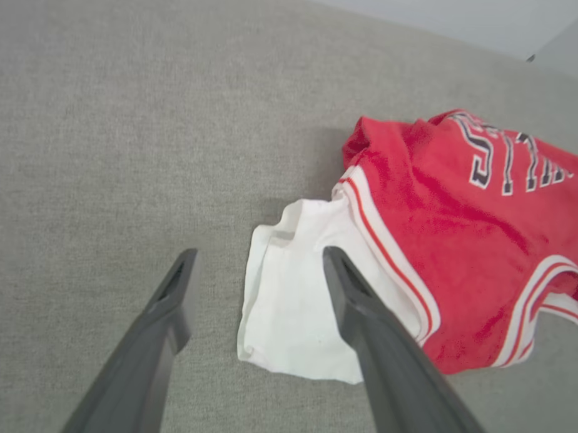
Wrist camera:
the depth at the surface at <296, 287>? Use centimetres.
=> 20.7 centimetres or so.
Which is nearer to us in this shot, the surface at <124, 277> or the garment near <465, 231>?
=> It's the surface at <124, 277>.
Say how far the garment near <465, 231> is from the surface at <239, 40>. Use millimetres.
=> Around 239 millimetres, point to point.
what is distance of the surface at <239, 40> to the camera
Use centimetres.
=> About 26.4 centimetres from the camera.
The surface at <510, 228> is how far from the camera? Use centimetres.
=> 23.7 centimetres from the camera.
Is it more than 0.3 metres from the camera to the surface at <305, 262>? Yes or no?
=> no
